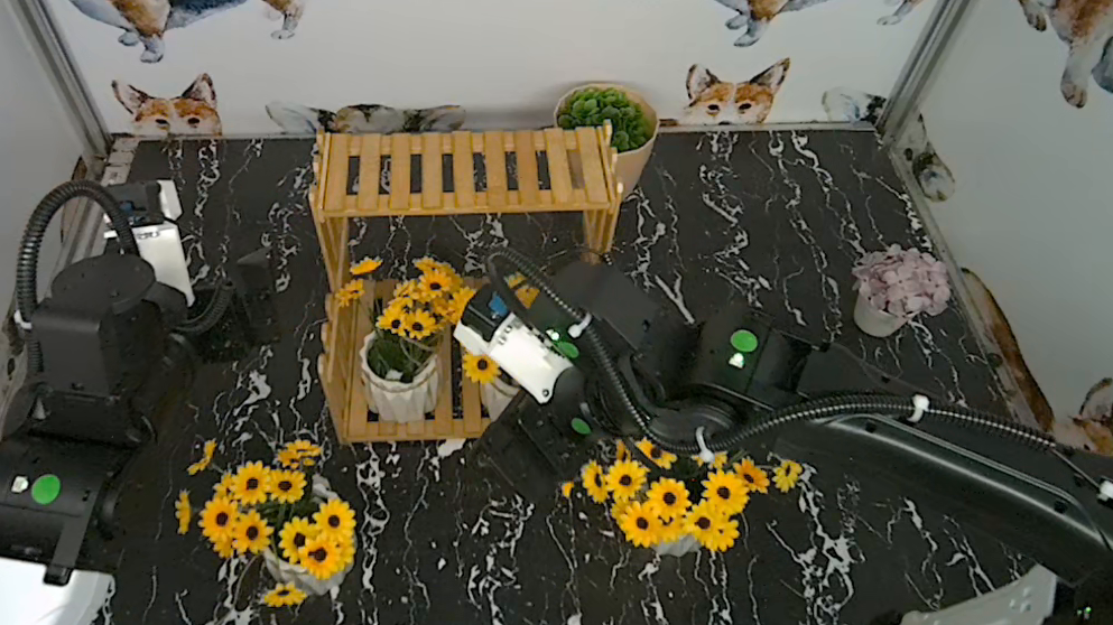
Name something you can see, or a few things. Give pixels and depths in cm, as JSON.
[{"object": "pink flower small pot", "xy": [898, 285], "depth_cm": 95.1}, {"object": "beige pot green plant", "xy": [632, 119], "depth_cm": 111.3}]
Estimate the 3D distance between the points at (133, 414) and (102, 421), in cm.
2.2
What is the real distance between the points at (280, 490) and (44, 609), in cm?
33.5
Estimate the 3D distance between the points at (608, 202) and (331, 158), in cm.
27.5
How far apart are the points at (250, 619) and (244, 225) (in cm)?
50.4
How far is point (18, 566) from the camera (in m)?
0.431
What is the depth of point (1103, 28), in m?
0.886
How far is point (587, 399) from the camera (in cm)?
59.5
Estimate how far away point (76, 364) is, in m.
0.463
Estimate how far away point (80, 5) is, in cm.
109.7
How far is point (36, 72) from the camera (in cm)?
111.9
